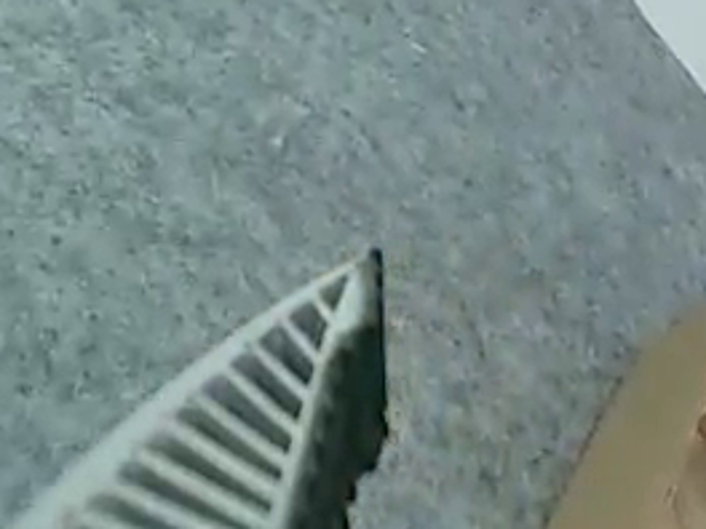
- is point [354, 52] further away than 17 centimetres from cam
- yep
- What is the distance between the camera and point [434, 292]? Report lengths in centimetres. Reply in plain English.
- In this image, the depth of point [434, 292] is roughly 32.1 centimetres.
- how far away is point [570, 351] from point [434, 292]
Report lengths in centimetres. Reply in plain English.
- Going straight from point [434, 292] to point [570, 351] covers 5.0 centimetres.
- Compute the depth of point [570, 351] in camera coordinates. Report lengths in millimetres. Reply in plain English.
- From where the picture was taken, point [570, 351] is about 345 millimetres away.
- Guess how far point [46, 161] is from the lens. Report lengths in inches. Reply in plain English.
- The depth of point [46, 161] is 10.6 inches.
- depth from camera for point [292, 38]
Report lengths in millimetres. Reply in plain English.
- The range from the camera to point [292, 38] is 339 millimetres.
